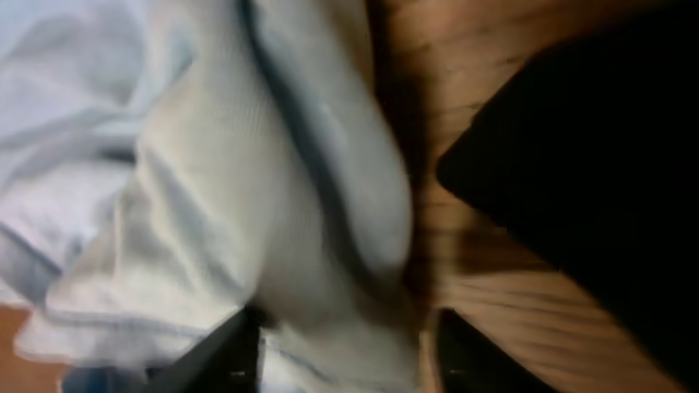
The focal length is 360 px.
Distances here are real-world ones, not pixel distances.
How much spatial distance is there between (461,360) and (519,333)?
4.4 cm

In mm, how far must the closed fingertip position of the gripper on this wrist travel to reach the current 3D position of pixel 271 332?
27

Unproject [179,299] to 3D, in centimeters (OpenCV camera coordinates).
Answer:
(-5.7, 3.6, 12.0)

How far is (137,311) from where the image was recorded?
13.4 cm

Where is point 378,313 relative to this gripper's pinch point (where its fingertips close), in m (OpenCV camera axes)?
(0.010, 0.000, 0.009)

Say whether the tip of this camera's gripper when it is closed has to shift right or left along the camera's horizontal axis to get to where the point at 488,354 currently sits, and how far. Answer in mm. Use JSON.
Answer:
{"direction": "right", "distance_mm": 27}

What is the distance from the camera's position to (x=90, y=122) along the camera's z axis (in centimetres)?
13.8

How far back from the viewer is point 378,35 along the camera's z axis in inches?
3.43

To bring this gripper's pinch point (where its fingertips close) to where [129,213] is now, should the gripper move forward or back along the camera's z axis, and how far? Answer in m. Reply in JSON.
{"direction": "forward", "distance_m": 0.032}

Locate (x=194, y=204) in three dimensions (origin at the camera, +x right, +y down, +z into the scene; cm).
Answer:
(-4.5, 0.3, 10.5)

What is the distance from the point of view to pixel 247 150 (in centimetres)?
9.4

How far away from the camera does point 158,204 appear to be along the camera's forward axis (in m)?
0.109

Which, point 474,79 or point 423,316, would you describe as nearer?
point 474,79

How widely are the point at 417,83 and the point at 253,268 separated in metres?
0.068

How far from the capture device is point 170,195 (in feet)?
0.350

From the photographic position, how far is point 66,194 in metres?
0.152

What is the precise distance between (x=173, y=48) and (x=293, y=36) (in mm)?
41

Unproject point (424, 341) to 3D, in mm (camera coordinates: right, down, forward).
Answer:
(27, 51, 124)

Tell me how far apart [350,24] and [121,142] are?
103mm

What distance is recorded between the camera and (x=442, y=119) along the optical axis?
0.089 meters

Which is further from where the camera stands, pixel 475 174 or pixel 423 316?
pixel 423 316

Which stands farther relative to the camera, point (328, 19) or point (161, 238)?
point (161, 238)

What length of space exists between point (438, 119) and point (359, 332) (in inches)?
2.51

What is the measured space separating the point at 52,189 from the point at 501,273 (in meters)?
0.182

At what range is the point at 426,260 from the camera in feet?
0.352
